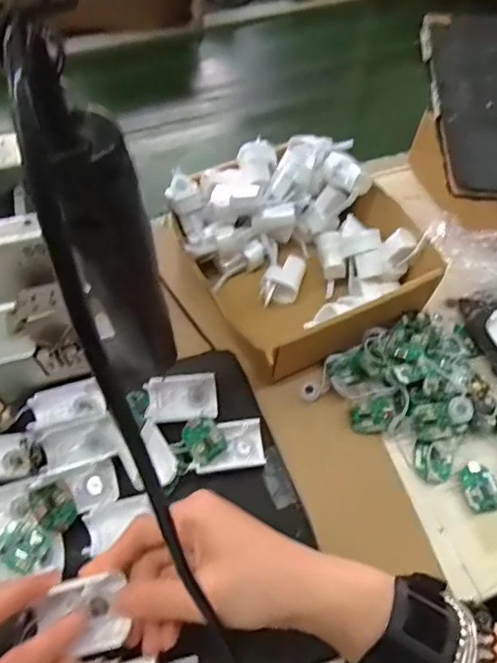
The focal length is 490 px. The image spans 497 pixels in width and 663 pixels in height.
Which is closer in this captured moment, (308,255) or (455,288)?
(455,288)

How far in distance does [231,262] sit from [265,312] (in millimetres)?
62

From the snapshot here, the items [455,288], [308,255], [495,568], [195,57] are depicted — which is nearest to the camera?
[495,568]

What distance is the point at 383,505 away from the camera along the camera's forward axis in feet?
1.275

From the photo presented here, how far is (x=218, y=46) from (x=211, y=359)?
2.136 ft

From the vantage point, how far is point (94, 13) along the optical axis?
30.17 inches

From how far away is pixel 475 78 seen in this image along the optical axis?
475 mm

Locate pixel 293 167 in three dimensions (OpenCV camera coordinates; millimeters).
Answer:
(44, -161, 472)

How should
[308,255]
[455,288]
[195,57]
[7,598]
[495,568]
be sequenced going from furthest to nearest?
[195,57] > [308,255] > [455,288] > [495,568] > [7,598]

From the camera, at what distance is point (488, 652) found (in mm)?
262

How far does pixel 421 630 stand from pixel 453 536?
139 mm

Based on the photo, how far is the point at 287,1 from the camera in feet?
2.761

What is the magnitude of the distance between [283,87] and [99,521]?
823 mm

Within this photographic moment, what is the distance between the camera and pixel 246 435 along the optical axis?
0.393 m

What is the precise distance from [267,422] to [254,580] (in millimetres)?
166

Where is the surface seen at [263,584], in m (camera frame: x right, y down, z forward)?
(0.008, 0.129, 0.256)

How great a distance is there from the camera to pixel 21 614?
283 millimetres

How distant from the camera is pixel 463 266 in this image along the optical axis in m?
0.451

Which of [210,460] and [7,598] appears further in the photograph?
[210,460]

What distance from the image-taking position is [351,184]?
1.524 feet

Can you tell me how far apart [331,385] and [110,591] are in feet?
0.771

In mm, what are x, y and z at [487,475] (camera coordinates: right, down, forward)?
(187, 112, 396)

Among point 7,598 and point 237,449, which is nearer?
point 7,598
